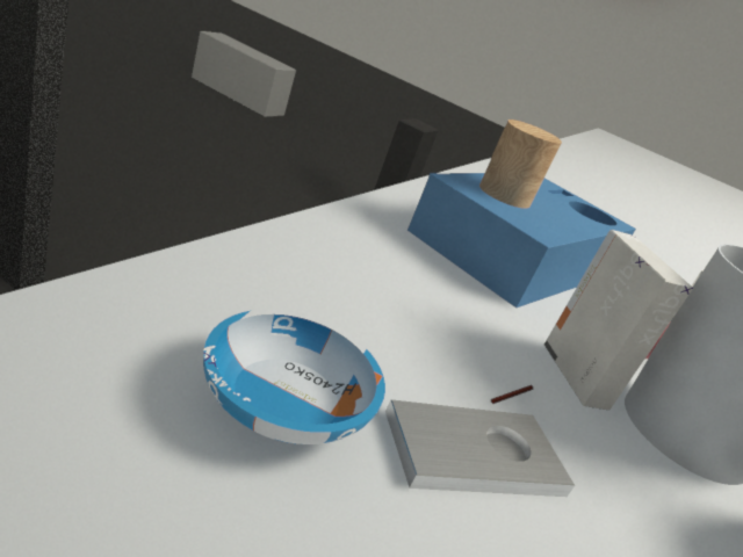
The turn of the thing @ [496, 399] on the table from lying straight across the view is 39°.
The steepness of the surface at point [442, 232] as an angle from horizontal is 90°.
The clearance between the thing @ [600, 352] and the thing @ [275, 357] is 14.9 centimeters.
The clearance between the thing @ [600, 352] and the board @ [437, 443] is 5.7 centimeters.
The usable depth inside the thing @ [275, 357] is 1.8 centimeters.
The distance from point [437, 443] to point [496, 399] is 7.0 centimeters.
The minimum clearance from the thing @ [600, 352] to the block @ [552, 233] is 4.5 centimeters.
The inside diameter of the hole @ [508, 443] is 2.4 centimeters.
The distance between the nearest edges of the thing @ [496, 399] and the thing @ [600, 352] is 3.3 centimeters.
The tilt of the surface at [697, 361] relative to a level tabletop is 88°.
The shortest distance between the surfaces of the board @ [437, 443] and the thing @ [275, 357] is 1.5 centimeters.
